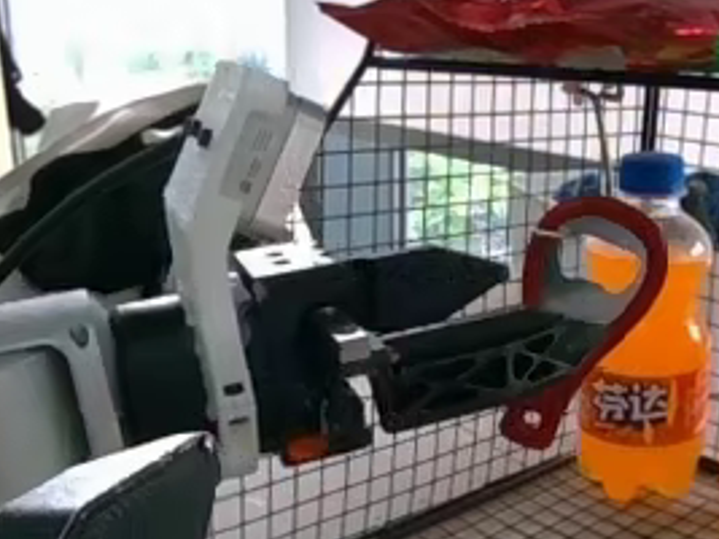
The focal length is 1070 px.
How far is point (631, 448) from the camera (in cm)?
49.1
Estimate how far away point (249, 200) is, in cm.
29.2
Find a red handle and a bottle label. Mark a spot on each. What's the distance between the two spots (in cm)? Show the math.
Red handle: pixel (529, 421), depth ≈ 37.6 cm
Bottle label: pixel (631, 410), depth ≈ 48.4 cm
Offset in the image plane ≈ 5.2 cm
Depth offset = 48.4 - 37.6 = 10.8 cm
Distance = sqrt(offset in the image plane^2 + depth offset^2) = sqrt(5.2^2 + 10.8^2) = 12.0 cm
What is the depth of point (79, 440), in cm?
29.8
